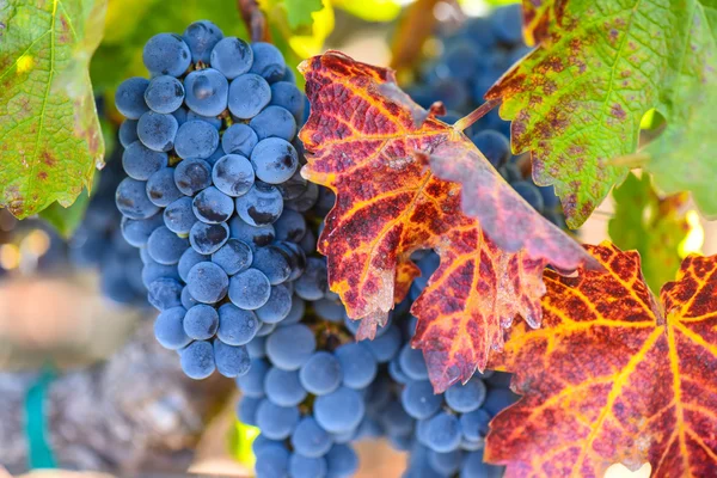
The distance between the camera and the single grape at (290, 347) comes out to 34 cm.
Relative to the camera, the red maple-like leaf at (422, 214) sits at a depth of 31 cm.
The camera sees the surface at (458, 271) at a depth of 30 cm.
